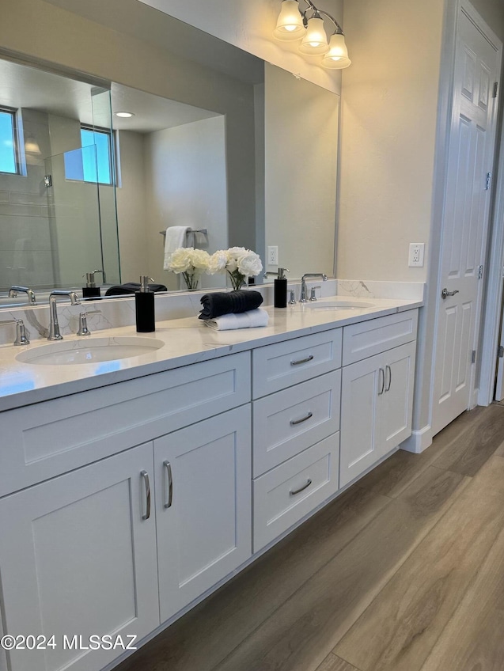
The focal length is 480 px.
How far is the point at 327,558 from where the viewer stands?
1763 millimetres

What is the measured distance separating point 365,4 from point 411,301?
1.55 metres

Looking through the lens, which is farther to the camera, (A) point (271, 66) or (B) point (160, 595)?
(A) point (271, 66)

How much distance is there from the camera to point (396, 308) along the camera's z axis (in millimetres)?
2259

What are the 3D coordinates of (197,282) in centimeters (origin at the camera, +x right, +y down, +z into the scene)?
(-23, -22, 198)

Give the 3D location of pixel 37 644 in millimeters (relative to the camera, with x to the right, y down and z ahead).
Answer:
(-458, 659, 1022)

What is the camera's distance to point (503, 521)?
6.58 feet

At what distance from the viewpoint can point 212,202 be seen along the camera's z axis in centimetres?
199

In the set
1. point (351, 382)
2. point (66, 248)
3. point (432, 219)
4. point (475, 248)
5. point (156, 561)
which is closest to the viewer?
point (156, 561)

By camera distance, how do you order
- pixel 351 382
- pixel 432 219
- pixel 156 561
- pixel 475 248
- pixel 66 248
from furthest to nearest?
pixel 475 248, pixel 432 219, pixel 351 382, pixel 66 248, pixel 156 561

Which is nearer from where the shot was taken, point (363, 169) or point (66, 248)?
point (66, 248)

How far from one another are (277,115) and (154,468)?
1.84 m

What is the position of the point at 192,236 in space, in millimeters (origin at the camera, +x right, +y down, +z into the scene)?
(-237, -397, 1915)

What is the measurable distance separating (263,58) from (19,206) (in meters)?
1.37

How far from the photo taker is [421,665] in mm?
1316

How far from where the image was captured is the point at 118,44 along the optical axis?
1611 mm

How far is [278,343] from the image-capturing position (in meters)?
1.57

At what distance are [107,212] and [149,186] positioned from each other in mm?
204

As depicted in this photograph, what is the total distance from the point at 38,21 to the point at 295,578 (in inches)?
76.2

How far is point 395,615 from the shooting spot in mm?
1494

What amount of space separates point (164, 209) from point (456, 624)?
1.69 m

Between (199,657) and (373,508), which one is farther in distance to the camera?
(373,508)

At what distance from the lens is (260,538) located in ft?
5.29
